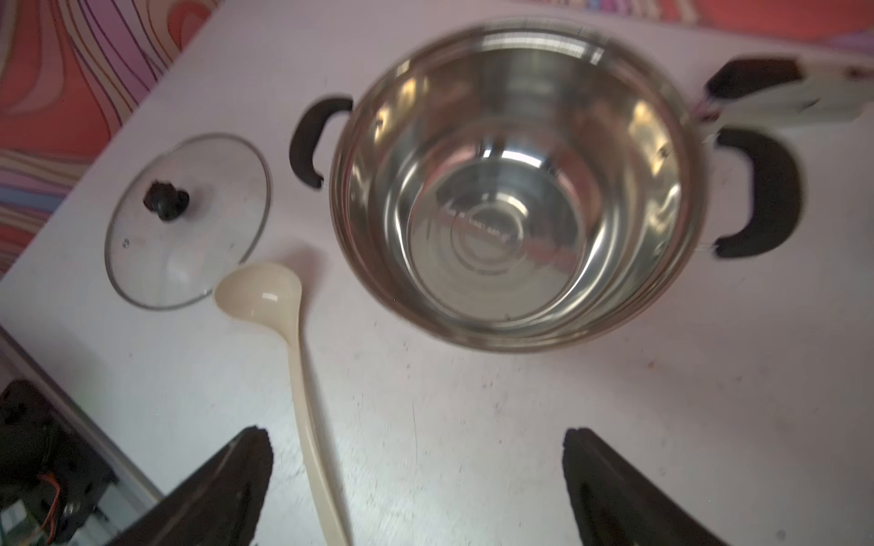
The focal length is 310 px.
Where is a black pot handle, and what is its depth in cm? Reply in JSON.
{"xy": [775, 219], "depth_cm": 17.6}
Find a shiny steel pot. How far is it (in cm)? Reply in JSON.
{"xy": [520, 173], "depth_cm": 33.6}
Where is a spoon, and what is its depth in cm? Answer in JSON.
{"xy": [259, 292], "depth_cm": 36.1}
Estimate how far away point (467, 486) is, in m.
0.266
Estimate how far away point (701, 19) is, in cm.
39.4
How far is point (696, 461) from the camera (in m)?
0.244
